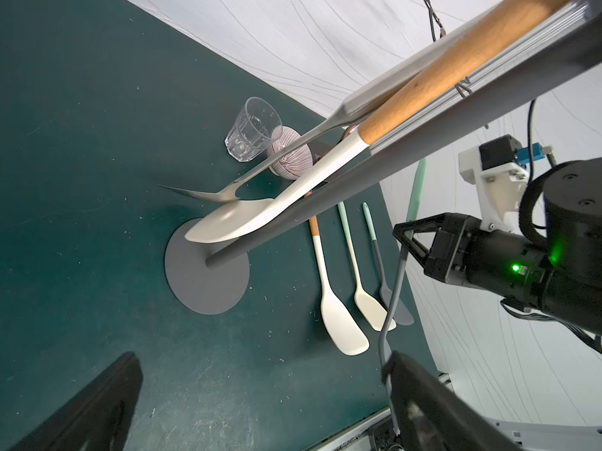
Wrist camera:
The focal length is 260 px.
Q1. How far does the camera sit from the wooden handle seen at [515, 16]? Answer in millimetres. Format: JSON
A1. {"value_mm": 114}

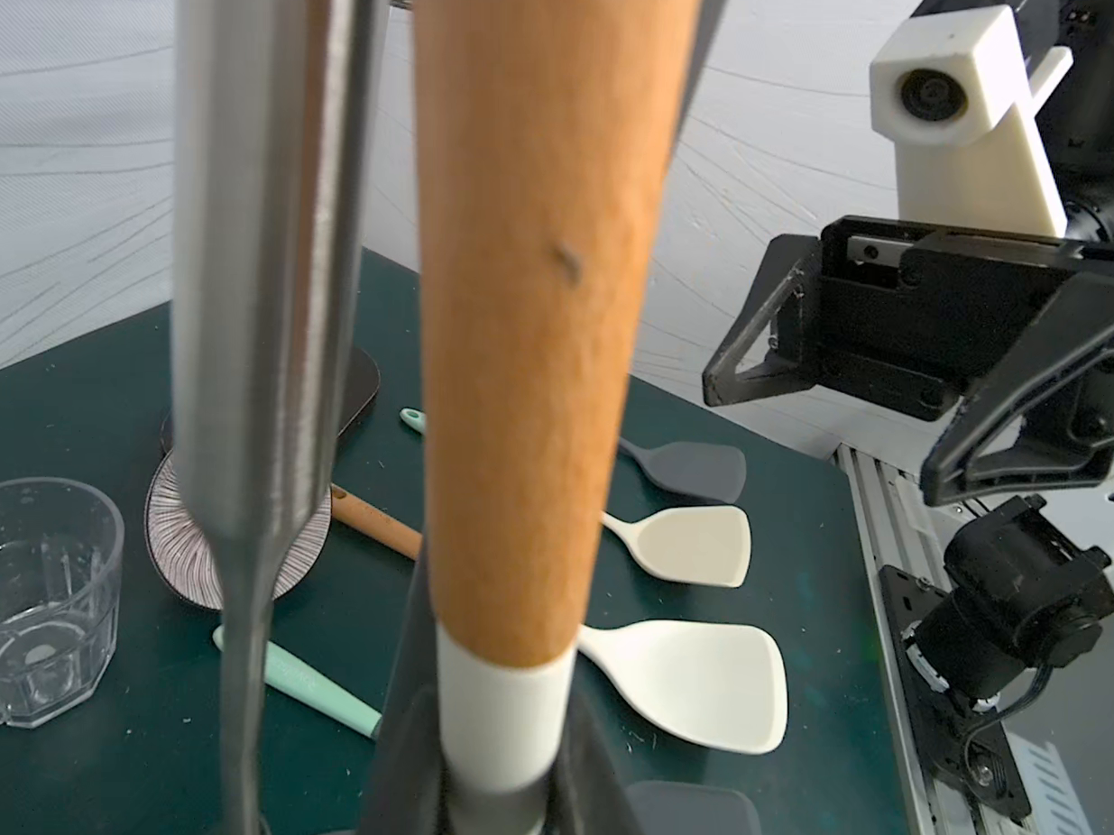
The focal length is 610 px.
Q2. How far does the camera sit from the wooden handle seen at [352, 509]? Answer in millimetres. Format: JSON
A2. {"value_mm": 444}

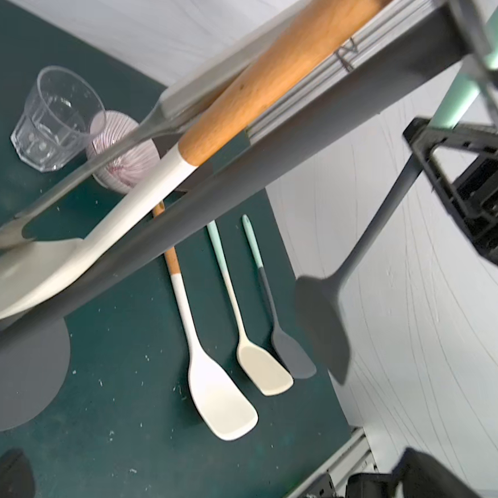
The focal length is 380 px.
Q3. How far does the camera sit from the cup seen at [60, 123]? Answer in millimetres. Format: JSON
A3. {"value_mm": 412}

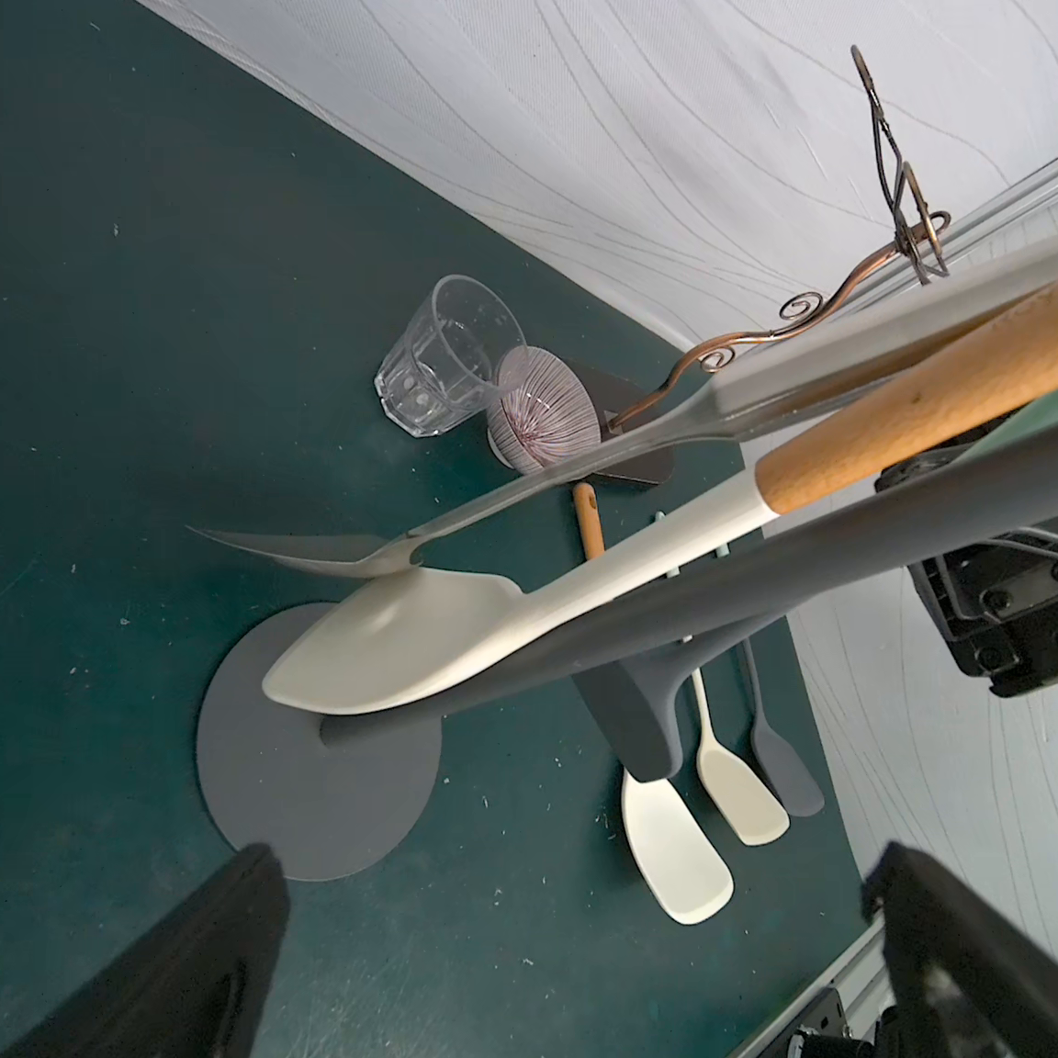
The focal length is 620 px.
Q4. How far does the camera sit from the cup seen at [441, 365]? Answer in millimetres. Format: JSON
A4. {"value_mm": 404}

